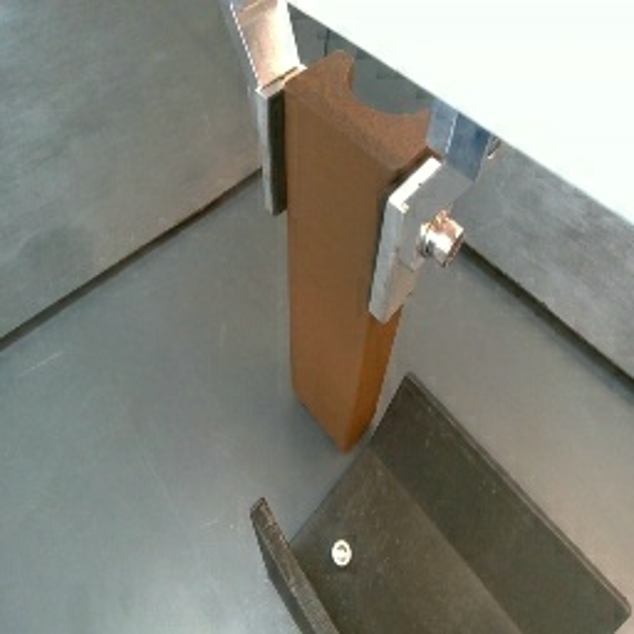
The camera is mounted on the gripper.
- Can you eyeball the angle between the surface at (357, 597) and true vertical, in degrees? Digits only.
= 89
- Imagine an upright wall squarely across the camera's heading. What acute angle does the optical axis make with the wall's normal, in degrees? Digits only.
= 51
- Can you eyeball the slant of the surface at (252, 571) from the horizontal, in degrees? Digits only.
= 0
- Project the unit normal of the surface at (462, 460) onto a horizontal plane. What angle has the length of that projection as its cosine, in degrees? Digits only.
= 41
